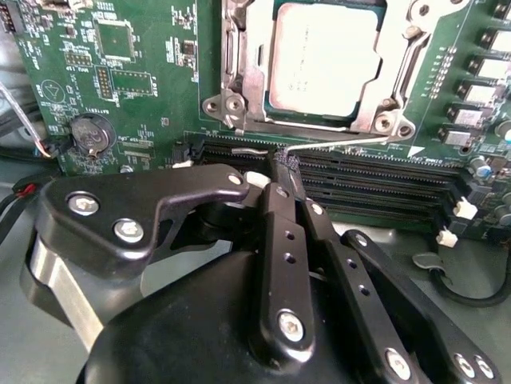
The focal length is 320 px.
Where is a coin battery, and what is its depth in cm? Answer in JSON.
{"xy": [89, 133], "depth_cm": 16.8}
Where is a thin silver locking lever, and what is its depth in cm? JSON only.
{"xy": [342, 145], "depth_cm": 15.9}
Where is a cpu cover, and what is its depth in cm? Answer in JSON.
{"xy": [249, 69], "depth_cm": 13.6}
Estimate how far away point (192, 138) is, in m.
0.17
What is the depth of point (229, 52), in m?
0.13
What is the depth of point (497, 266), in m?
0.17
